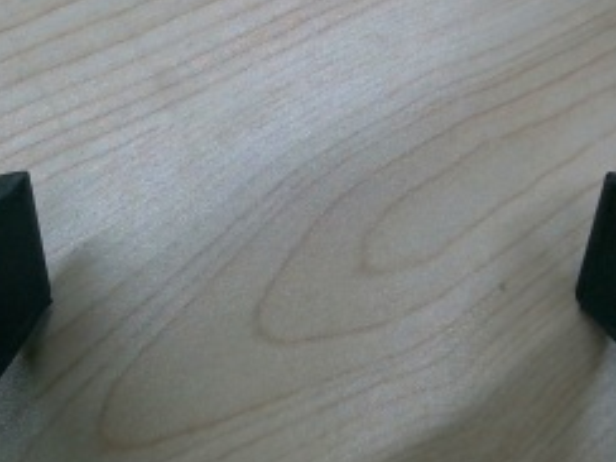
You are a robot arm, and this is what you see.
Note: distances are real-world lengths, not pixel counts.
Find the distance between point column 238, row 415 and point column 180, row 347.
Answer:
The distance is about 16 mm.
Find the distance between point column 311, row 34 and point column 450, row 435.
Answer:
The distance is about 87 mm.
Find the distance between point column 430, row 445 and point column 533, row 367.
Answer:
The distance is about 25 mm.
